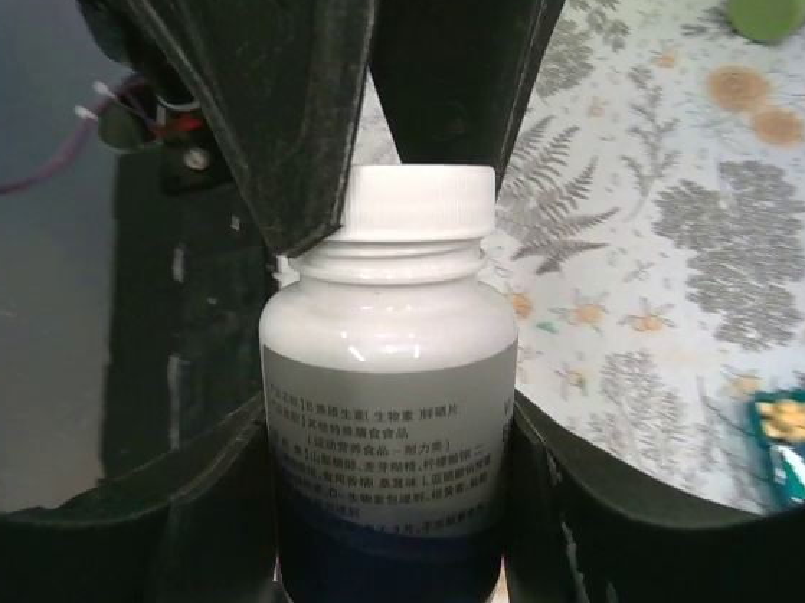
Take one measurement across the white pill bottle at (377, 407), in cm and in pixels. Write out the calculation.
Actual span ≈ 4.6 cm
Edge pixels: (267, 407), (511, 407)
Span in the image = 511 - 267 = 244 px
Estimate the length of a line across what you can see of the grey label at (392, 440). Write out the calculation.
Actual span ≈ 4.4 cm
Edge pixels: (272, 443), (505, 439)
Span in the image = √((505 - 272)² + (443 - 439)²) = 233 px
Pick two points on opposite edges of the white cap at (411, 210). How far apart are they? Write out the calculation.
Actual span ≈ 1.2 cm
Edge pixels: (411, 164), (411, 241)
Span in the image = 241 - 164 = 77 px
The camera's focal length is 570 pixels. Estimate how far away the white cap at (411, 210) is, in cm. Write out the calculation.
Depth = focal length × actual span / span in the image = 570 × 1.2 / 77 = 8.9 cm
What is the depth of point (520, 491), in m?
0.112
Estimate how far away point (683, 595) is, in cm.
5.3
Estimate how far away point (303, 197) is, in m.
0.083
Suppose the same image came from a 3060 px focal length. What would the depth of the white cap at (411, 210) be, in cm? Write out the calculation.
Depth = focal length × actual span / span in the image = 3060 × 1.2 / 77 = 47.7 cm
